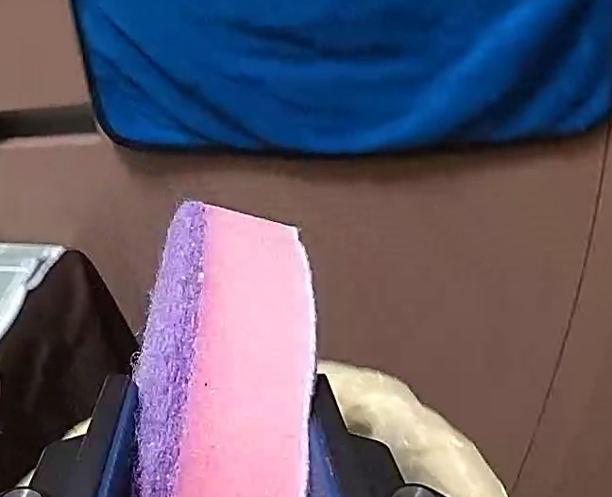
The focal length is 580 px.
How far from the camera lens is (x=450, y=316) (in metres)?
0.444

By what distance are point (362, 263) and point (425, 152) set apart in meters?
0.097

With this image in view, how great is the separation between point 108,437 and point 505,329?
40.4 cm

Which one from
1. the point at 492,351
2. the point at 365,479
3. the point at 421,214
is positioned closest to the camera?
the point at 365,479

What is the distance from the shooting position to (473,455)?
26.1 centimetres

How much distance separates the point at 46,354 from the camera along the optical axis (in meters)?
0.394

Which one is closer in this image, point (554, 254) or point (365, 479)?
point (365, 479)

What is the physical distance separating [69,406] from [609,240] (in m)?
0.429

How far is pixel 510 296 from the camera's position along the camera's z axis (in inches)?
16.84

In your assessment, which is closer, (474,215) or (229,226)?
(229,226)

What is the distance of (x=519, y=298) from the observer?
0.428 metres

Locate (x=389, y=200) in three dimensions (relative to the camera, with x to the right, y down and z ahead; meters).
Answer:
(0.058, -0.033, 0.401)

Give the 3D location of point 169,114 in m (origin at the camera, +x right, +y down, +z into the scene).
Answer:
(-0.091, -0.090, 0.377)

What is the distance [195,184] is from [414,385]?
0.249 metres

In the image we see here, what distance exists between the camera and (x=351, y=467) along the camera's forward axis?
3.59 inches

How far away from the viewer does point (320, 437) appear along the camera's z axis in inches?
3.97

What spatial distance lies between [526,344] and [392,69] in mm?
249

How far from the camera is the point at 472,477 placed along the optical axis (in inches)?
9.86

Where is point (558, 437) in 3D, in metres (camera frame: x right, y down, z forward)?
(0.247, 0.178, 0.501)

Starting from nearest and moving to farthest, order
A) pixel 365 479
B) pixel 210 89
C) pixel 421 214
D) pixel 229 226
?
pixel 365 479 → pixel 229 226 → pixel 210 89 → pixel 421 214

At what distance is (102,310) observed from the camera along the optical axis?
1.529 ft

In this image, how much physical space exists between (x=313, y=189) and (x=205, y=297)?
296mm

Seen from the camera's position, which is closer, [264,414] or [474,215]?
[264,414]
